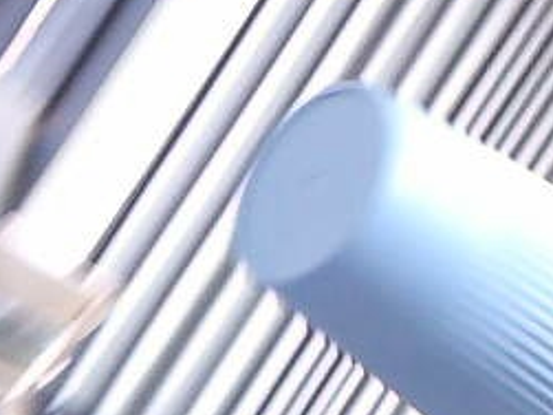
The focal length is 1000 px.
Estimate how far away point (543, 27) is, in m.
3.048
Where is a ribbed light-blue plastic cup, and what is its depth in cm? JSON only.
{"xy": [494, 299], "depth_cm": 32.1}
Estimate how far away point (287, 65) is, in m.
2.960
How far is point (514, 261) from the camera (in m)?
0.324
